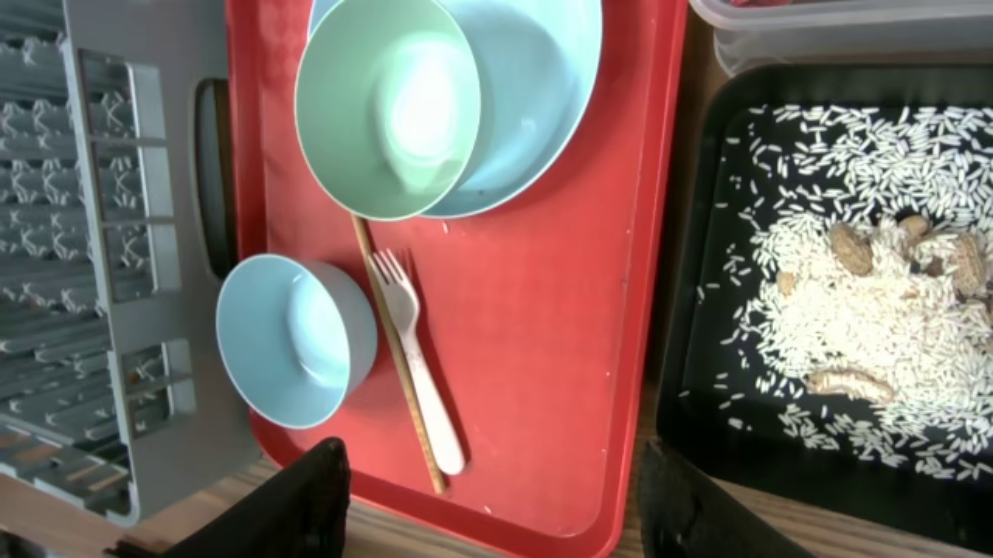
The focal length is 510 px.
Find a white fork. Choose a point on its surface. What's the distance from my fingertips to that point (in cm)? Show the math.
Where the fingertips would meet: at (490, 462), depth ≈ 9.5 cm
White fork: at (391, 276), depth ≈ 33.6 cm
Forward = object depth − fingertip depth = 33.6 − 9.5 = 24.1 cm
Right of the fingertips ≈ -6.6 cm
Down from the fingertips ≈ -3.6 cm
Distance = √(forward² + right² + down²) = √(24.1² + (-6.6)² + (-3.6)²) = 25.2 cm
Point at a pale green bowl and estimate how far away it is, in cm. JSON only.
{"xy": [388, 78], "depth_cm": 31.3}
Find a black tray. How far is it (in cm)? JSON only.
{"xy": [936, 509], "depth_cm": 22.6}
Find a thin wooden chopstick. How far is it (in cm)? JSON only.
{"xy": [436, 481], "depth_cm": 34.9}
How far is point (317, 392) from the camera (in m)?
0.367
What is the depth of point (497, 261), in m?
0.308
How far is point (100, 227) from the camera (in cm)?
30.8
